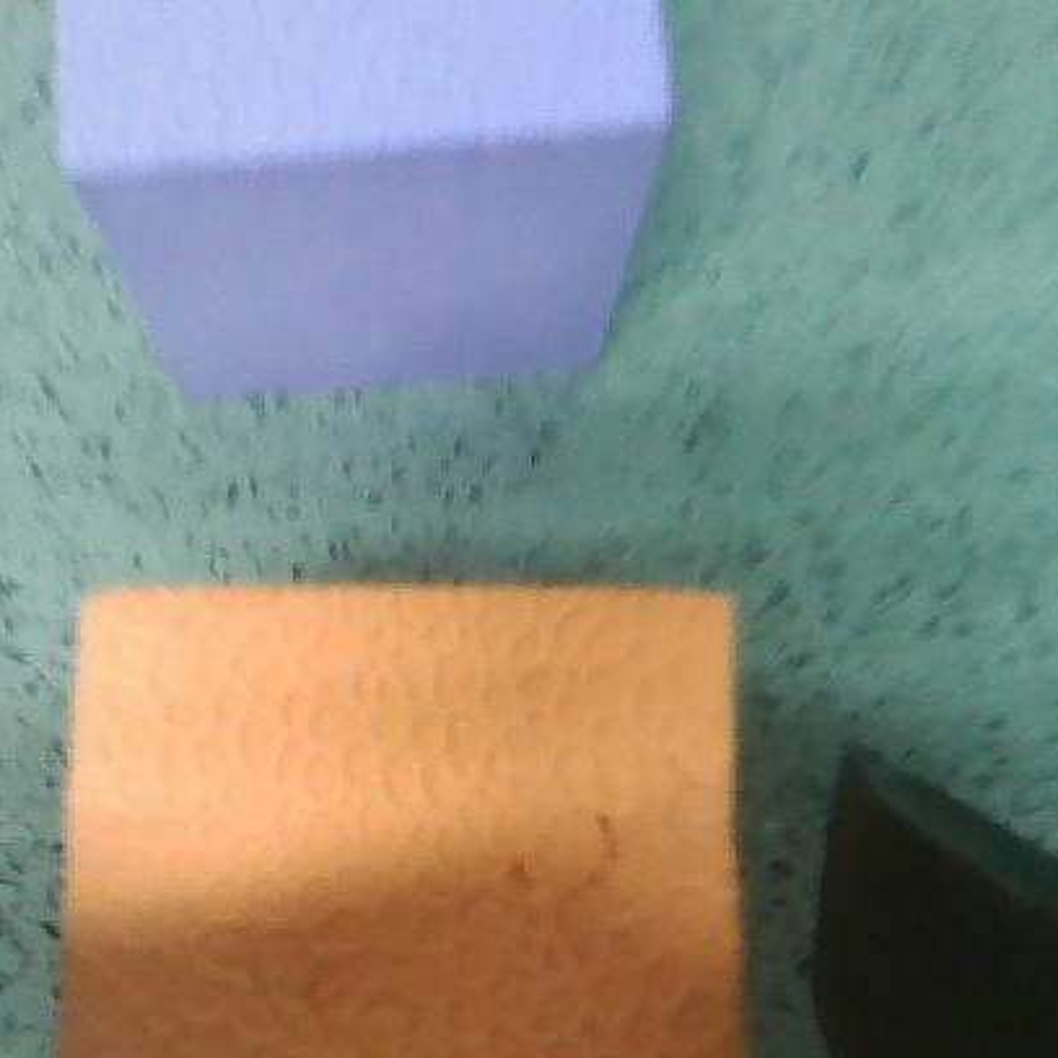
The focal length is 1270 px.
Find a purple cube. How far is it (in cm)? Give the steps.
Position in the image: (338, 193)
Edges: (84, 198), (646, 198)
Apparent size = 646 − 84 = 562 px
True size ≈ 5.7 cm
Distance = focal length × true size / apparent size = 1270 × 5.7 / 562 = 12.9 cm
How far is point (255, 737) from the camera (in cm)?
11.0
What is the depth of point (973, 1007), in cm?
8.7
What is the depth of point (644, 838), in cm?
10.6
